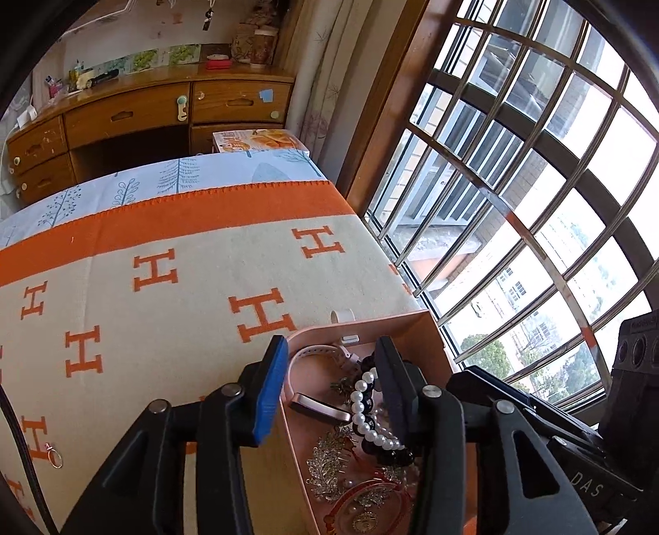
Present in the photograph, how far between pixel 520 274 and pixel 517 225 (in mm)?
104

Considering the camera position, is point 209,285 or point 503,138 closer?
point 209,285

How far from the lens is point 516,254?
0.421 meters

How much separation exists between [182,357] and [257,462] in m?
0.096

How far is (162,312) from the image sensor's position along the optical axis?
180mm

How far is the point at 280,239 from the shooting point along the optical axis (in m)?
0.264

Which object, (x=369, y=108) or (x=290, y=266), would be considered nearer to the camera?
(x=290, y=266)

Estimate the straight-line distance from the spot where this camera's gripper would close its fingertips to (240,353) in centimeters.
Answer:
8.8

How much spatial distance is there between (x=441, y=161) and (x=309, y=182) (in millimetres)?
441

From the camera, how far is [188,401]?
0.148 meters

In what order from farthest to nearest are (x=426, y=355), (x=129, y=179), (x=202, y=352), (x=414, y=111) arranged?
(x=414, y=111) > (x=129, y=179) > (x=426, y=355) > (x=202, y=352)

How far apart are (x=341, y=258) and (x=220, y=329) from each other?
0.477 ft

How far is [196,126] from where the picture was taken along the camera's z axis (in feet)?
2.137

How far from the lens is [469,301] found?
54.9cm

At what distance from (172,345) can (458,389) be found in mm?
200

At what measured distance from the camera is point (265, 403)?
76mm

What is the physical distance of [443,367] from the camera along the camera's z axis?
0.175 metres

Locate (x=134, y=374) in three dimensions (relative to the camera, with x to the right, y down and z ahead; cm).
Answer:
(-14.9, 7.3, 14.3)

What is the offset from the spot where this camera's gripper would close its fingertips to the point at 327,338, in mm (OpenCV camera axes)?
(0, 7, 45)

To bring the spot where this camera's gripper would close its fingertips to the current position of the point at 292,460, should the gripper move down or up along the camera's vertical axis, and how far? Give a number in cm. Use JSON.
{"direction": "down", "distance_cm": 6.2}

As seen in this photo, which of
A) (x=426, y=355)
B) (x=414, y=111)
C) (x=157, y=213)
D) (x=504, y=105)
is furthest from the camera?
(x=414, y=111)

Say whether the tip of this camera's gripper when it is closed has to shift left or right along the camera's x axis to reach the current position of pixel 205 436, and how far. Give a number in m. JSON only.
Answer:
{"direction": "left", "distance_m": 0.035}

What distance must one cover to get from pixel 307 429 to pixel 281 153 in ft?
1.319

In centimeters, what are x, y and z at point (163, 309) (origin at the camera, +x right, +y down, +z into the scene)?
(-14.1, 2.6, 18.2)

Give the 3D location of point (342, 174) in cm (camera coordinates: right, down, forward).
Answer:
(4.9, -35.7, 81.2)

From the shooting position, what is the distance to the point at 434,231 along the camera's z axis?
2.191 ft
